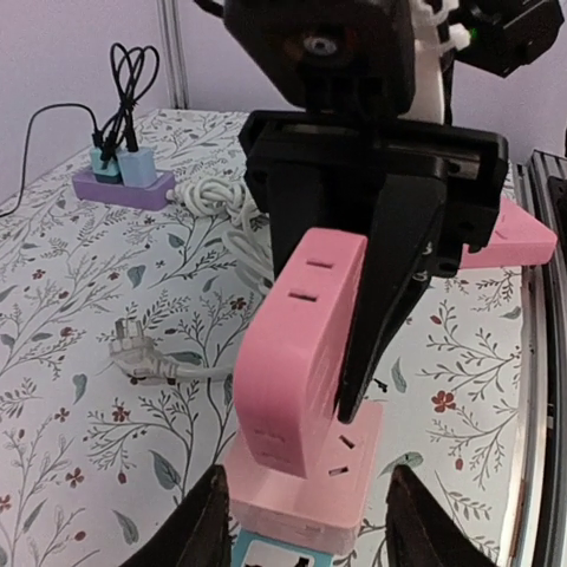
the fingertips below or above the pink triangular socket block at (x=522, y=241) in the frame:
below
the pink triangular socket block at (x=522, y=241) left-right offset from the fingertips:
21.2 centimeters to the right
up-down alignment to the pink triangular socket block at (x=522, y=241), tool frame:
3.2 centimeters down
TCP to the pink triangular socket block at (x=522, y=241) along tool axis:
28.3 centimeters
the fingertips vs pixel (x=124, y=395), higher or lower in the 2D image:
lower
